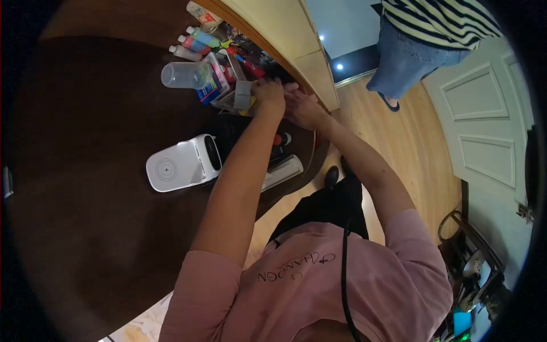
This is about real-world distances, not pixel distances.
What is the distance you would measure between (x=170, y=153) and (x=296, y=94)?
38.4 cm

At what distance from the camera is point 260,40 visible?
0.238 metres

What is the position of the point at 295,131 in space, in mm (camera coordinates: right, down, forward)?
(75, -120, 537)

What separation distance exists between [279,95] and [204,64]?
0.870ft

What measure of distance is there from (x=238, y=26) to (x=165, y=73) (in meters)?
0.264

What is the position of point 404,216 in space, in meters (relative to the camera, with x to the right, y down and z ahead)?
(0.209, 0.074, 0.210)

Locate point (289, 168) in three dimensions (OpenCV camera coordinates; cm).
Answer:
(5.2, -0.5, 50.8)

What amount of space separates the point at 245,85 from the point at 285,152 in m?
0.248

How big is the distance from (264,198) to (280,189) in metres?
0.064

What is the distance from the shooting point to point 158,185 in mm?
274

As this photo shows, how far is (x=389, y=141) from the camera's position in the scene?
1053 mm

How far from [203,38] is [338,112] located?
1.016m

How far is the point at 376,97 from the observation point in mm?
1009

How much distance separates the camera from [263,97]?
14.84 inches

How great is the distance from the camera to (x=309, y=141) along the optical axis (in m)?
0.537

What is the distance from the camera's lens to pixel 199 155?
33.3 cm

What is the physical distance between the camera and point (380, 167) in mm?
305

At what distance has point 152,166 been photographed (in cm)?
27.1
